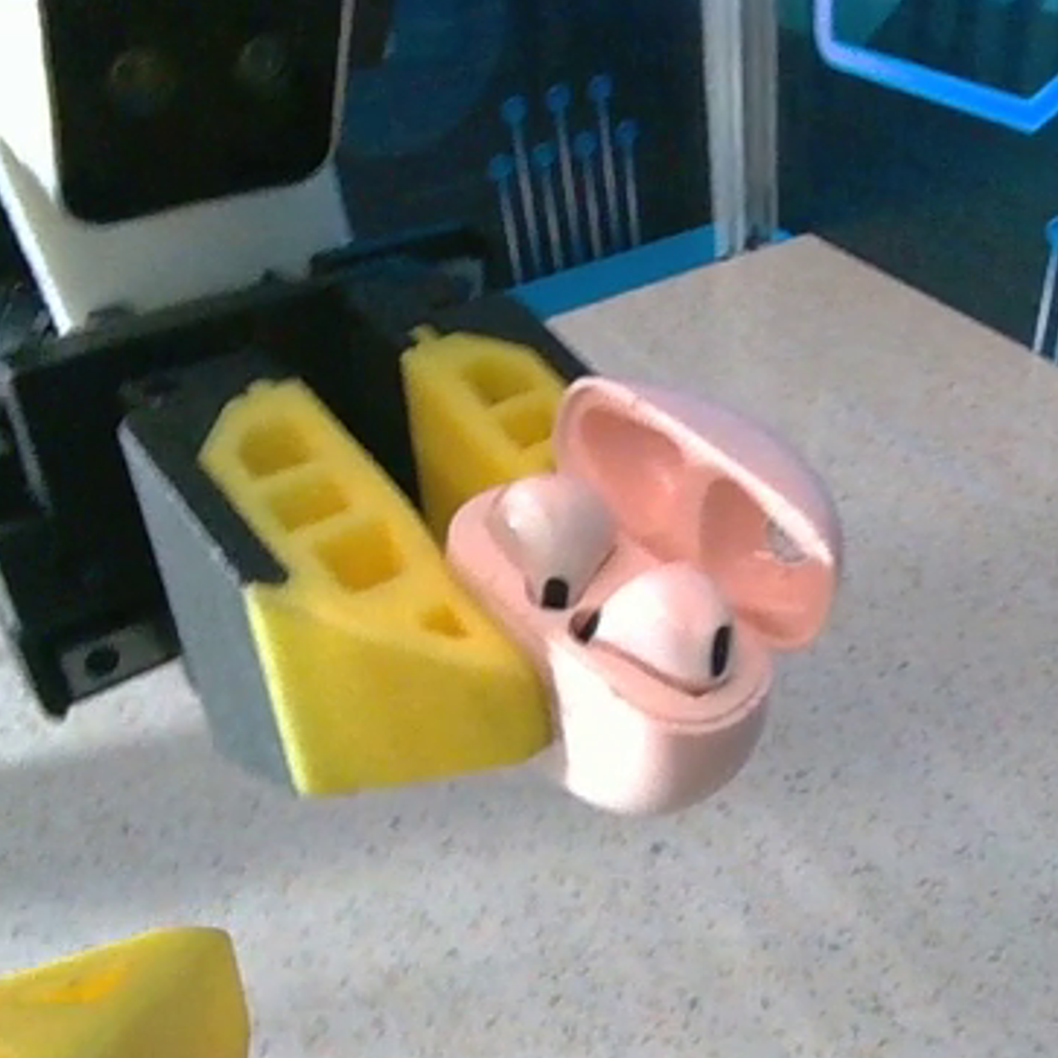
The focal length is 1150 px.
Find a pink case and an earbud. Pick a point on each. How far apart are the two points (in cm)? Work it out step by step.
Pink case: pixel (706, 491), depth ≈ 14.1 cm
Earbud: pixel (549, 520), depth ≈ 14.0 cm
Offset in the image plane ≈ 2.0 cm
Depth offset = 14.1 − 14.0 = 0.1 cm
Distance = √(offset in the image plane² + depth offset²) = √(2.0² + 0.1²) = 2.0 cm
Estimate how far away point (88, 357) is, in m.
0.165
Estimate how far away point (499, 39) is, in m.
0.819
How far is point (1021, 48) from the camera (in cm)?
69.1
